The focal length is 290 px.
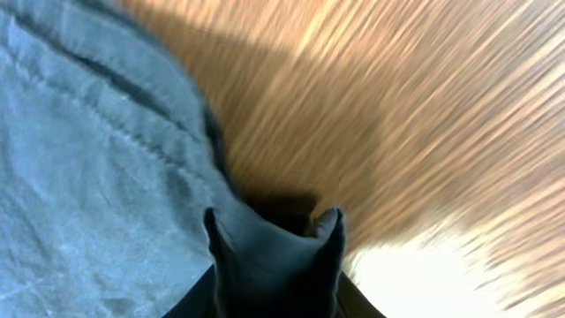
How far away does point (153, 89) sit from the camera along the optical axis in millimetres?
97

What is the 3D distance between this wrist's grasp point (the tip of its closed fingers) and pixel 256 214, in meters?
0.018

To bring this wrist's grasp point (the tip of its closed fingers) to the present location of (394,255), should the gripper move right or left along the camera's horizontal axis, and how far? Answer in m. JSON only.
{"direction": "right", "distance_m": 0.036}

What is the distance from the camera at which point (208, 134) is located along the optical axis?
0.096 m

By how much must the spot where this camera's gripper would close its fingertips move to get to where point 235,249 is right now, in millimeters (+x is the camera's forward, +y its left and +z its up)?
(-6, 14, 6)

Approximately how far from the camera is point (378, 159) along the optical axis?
8.0 cm

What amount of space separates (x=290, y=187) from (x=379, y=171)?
2.8 centimetres

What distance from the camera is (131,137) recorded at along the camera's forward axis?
0.106 meters

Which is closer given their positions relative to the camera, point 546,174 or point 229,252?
point 546,174

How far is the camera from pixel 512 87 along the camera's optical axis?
64mm

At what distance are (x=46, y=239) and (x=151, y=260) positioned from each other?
0.236 ft

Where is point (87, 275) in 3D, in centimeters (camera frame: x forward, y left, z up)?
(14.8, 10.0, -6.1)

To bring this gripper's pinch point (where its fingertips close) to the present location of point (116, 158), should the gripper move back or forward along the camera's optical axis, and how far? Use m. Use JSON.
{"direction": "forward", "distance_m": 0.017}

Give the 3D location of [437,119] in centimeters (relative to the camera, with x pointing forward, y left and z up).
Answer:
(7.2, -4.0, 1.0)

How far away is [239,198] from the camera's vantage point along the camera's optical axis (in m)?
0.101

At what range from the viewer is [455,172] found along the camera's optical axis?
0.244 ft

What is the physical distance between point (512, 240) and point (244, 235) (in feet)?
0.246

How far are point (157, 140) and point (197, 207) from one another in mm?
28

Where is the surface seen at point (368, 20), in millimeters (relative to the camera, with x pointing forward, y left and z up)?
(69, -21, 33)

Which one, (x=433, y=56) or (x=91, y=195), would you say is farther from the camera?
(x=91, y=195)

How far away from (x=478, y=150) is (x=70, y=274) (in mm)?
194

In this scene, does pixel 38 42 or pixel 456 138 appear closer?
pixel 456 138

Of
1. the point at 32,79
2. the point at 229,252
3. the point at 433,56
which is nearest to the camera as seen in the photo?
the point at 433,56

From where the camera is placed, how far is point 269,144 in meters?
0.090

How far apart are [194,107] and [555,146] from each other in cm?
9.7

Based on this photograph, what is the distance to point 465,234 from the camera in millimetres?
79

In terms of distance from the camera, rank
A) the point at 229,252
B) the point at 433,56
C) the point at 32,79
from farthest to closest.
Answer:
the point at 32,79 > the point at 229,252 > the point at 433,56
